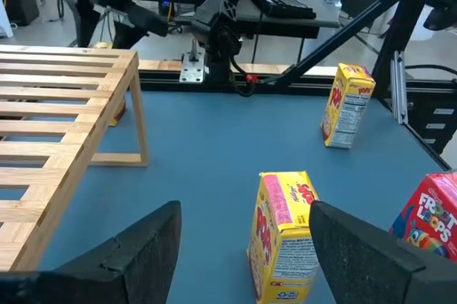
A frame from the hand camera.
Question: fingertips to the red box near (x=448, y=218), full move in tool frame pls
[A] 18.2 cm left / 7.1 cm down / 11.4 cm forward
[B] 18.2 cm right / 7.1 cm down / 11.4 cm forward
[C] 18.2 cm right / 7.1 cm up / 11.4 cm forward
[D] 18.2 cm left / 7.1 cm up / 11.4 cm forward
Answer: [B] 18.2 cm right / 7.1 cm down / 11.4 cm forward

